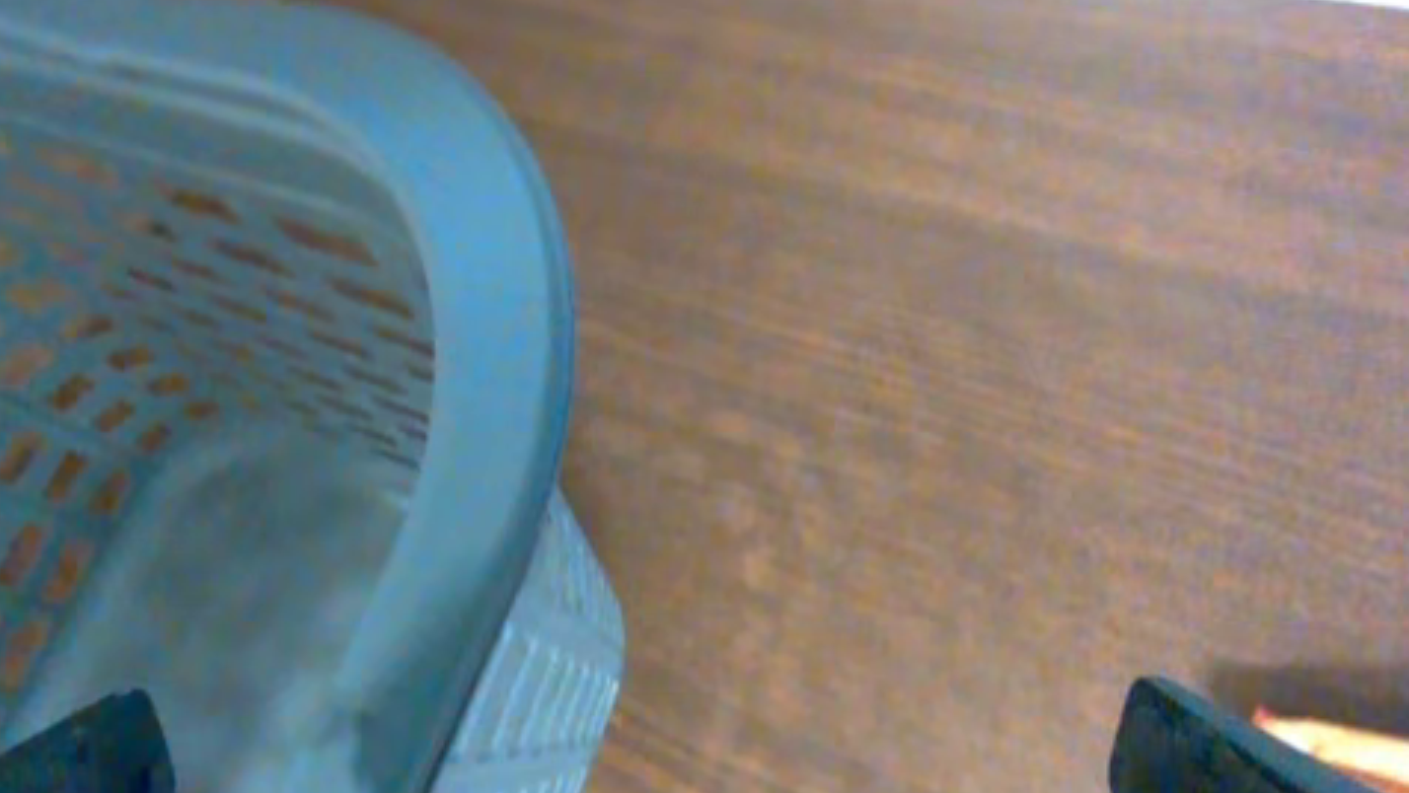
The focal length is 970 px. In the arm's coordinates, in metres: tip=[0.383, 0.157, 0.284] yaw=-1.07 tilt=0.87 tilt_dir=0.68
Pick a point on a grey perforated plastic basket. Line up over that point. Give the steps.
Grey perforated plastic basket: pixel (134, 297)
Where the gripper would land: (809, 779)
Error right in the image ≈ -0.203 m
Error up in the image ≈ 0.144 m
Image right, in the arm's axes = (cos(yaw), sin(yaw)) = (cos(-1.07), sin(-1.07)) = (0.480, -0.877)
Image up, in the arm's axes = (-sin(yaw), cos(yaw)) = (0.877, 0.480)
Move = error right × image right + error up × image up = -0.203 × (0.480, -0.877) + 0.144 × (0.877, 0.480) = (0.029, 0.247) m
New position = tip + move = (0.383, 0.157) + (0.029, 0.247) = (0.412, 0.404) m
Distance to move = √(0.029² + 0.247²) = 0.249 m
Lined up already (within 0.02 m)? 0.249 ≥ 0.02, so no
